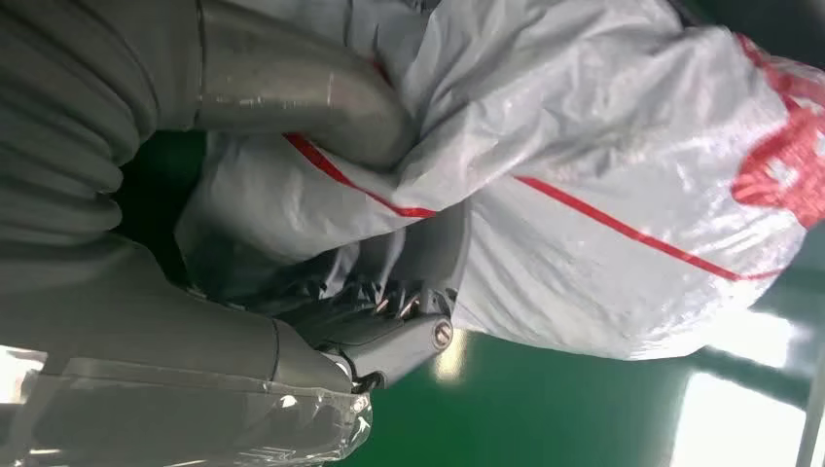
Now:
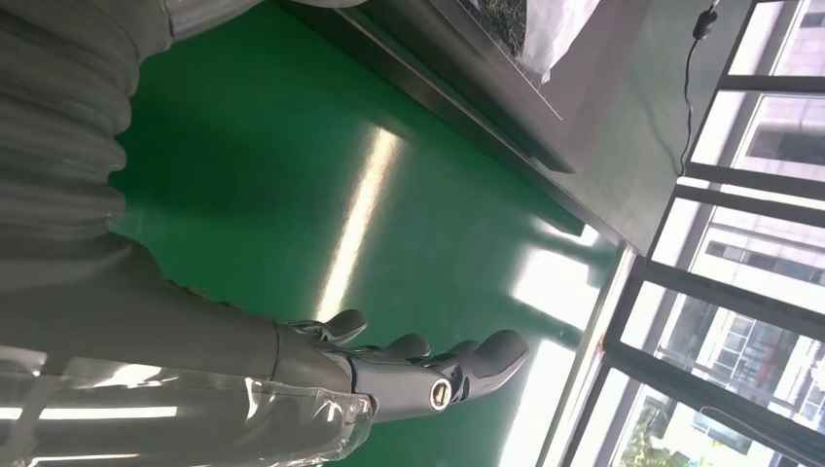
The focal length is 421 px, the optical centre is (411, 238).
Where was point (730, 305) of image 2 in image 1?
out of view
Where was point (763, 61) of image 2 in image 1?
out of view
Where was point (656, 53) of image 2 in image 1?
out of view
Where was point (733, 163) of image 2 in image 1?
out of view
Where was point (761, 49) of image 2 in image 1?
out of view
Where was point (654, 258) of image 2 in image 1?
out of view
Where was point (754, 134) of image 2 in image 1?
out of view
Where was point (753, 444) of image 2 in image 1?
out of view
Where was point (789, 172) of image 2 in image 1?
out of view
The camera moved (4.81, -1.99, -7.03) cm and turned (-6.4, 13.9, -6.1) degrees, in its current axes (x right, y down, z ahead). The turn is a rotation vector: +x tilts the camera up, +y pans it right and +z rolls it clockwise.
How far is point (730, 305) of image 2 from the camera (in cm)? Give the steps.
Same point in image 1: out of view, so can't triangulate
Estimated depth ≈ 195.8 cm
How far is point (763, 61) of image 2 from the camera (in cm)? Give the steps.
Same point in image 1: out of view, so can't triangulate
Estimated depth ≈ 222.6 cm
